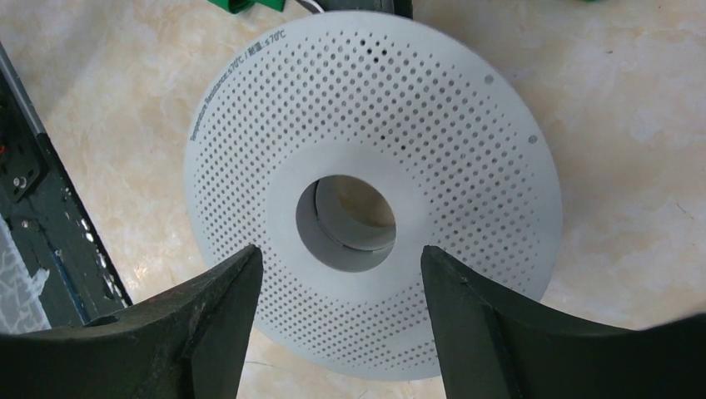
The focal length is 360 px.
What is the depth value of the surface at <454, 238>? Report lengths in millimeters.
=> about 178 mm
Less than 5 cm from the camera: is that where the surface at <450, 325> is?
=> no
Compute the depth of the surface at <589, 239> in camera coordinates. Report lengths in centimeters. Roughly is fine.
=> about 23 cm
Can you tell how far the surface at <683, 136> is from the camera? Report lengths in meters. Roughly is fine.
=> about 0.21 m
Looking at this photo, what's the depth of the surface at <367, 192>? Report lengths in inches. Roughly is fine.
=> about 11 in
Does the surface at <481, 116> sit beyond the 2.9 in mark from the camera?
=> yes
